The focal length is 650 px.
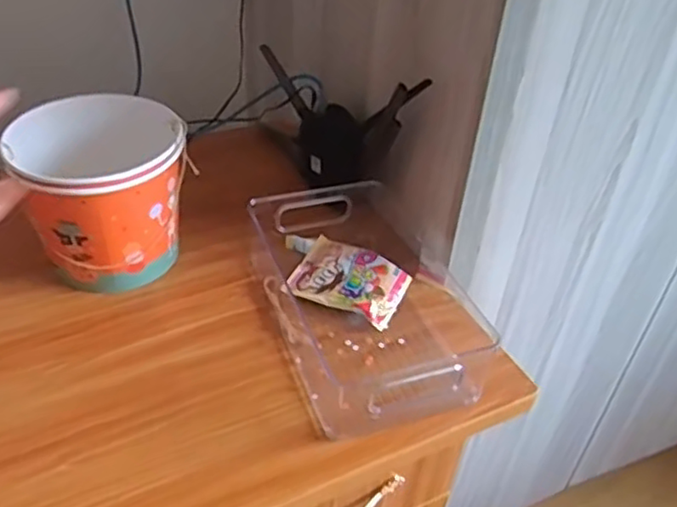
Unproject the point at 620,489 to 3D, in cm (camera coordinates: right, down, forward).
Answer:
(62.9, 52.7, 146.2)

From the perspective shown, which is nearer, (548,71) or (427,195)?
(548,71)

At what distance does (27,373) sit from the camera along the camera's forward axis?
57.6 cm

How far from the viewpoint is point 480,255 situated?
702 millimetres

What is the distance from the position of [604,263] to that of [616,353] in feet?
0.803

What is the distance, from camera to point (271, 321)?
637 mm

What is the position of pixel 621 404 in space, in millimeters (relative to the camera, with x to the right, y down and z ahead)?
(486, 260, 1128)

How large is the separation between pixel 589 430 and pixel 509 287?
51.9 cm

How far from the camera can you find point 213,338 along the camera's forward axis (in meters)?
0.619

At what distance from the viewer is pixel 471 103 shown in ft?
1.950

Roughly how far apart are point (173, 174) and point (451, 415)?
1.116 ft

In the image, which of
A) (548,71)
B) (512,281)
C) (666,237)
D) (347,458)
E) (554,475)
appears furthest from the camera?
(554,475)

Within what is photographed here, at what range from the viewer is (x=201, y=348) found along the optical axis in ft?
1.998

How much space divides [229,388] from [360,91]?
1.295 ft

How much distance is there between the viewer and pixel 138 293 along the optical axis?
26.07 inches

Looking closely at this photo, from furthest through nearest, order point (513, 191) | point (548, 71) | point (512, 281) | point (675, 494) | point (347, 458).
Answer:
point (675, 494), point (512, 281), point (513, 191), point (548, 71), point (347, 458)

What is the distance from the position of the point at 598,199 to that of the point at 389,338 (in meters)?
0.309

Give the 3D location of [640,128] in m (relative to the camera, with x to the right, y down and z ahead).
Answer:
(0.319, -0.133, 0.695)

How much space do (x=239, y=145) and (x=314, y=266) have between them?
27.6 cm

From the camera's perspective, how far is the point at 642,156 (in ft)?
2.395

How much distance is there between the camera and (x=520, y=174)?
2.145 ft

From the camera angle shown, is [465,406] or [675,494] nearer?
[465,406]

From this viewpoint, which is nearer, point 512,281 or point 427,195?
point 427,195
